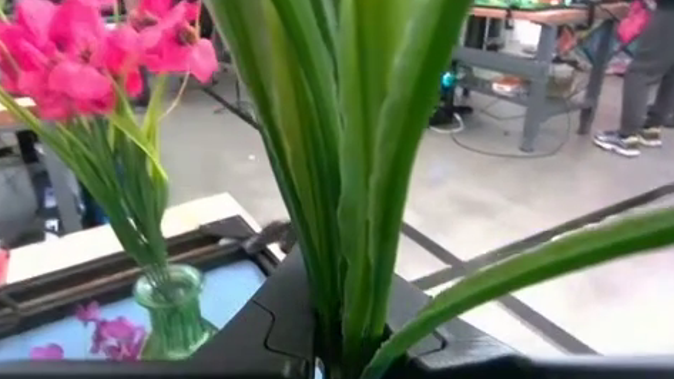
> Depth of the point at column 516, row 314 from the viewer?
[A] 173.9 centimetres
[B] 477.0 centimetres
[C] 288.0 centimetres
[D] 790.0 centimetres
A
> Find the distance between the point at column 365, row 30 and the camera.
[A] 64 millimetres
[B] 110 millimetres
A
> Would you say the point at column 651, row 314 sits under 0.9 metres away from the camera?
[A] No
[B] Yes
A
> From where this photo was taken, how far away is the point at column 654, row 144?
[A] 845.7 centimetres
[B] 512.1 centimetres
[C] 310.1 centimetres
C
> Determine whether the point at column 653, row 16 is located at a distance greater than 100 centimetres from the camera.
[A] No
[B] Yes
B
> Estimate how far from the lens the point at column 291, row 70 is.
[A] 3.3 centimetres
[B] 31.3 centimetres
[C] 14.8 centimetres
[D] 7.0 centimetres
D
